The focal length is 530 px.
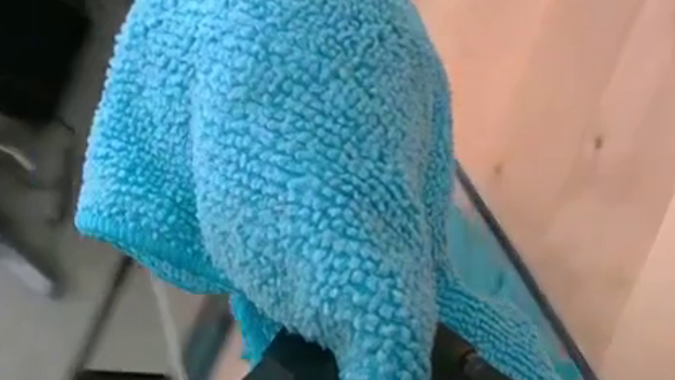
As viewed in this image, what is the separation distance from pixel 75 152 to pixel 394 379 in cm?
207.0

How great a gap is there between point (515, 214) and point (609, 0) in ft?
0.419

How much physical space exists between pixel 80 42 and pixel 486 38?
2.129 meters

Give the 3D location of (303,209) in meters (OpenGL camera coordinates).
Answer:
(-0.005, -0.003, -0.080)

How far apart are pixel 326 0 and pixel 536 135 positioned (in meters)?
0.227

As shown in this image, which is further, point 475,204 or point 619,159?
point 475,204

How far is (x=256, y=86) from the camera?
87mm

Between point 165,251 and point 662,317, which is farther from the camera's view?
point 662,317

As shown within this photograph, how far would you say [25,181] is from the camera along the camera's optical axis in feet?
6.497

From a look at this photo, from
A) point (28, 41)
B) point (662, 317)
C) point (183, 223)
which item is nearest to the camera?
point (183, 223)

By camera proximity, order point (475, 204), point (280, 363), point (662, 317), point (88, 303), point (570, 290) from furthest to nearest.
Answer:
point (88, 303)
point (475, 204)
point (570, 290)
point (662, 317)
point (280, 363)

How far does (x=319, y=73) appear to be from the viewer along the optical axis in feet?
0.290

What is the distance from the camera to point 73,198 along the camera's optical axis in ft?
5.914

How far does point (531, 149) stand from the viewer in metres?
0.291

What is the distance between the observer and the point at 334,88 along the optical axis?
88mm

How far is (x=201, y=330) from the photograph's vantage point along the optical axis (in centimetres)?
34.3

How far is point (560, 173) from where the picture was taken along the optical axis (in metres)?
0.280

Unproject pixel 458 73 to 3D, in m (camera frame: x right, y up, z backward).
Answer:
(0.073, 0.070, -0.328)

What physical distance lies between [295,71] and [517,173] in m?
0.229

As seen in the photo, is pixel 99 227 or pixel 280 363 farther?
pixel 99 227

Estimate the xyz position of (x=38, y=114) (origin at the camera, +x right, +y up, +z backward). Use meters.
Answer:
(-1.177, 0.299, -2.018)

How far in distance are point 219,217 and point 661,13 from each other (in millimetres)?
288

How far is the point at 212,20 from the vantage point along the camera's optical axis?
0.094 metres
